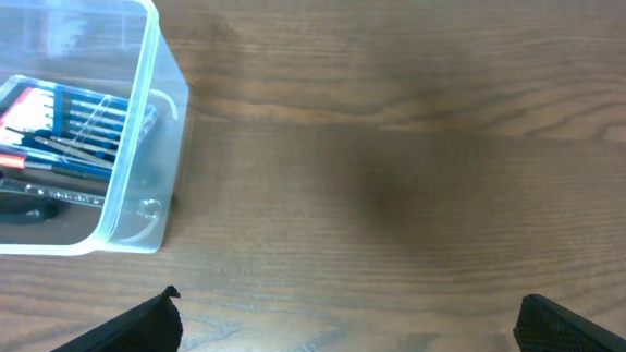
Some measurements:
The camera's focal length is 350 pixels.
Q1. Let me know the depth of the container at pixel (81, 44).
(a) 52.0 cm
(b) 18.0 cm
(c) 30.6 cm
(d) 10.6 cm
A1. (c) 30.6 cm

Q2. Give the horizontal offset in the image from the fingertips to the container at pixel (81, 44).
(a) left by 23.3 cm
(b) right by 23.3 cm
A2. (a) left by 23.3 cm

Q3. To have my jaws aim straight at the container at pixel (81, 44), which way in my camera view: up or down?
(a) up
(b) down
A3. (a) up

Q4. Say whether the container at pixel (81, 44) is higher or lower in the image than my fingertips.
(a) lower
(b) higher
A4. (b) higher

